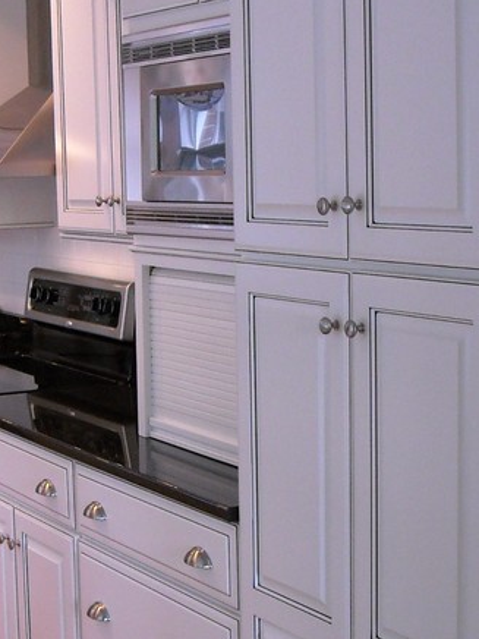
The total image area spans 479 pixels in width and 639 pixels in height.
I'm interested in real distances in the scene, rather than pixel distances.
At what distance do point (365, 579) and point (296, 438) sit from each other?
30 cm

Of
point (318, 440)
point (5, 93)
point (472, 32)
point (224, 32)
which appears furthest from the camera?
point (5, 93)

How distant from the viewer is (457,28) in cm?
214

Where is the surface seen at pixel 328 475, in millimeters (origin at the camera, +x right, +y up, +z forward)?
(161, -282, 2511)

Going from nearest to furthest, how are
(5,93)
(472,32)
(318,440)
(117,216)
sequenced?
(472,32), (318,440), (117,216), (5,93)

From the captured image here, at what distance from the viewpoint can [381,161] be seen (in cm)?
234

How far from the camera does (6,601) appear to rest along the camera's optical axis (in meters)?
3.81

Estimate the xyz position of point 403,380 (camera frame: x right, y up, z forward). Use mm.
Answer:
(270, -101, 2302)

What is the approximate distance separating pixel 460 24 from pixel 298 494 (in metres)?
0.93

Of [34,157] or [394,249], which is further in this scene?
[34,157]

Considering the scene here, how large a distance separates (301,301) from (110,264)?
6.91 feet

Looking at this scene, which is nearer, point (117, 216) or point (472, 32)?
point (472, 32)

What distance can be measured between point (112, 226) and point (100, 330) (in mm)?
509

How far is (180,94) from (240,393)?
0.80 metres

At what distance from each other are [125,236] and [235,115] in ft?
3.94

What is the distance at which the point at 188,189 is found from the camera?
3.15m

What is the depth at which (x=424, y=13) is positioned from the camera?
2213mm

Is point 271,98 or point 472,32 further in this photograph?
point 271,98

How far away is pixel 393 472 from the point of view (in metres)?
2.34

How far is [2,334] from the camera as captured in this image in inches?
203

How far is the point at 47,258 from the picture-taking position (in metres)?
5.03

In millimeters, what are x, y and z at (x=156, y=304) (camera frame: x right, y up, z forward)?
(-211, 39, 3529)

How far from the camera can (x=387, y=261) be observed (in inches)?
92.2
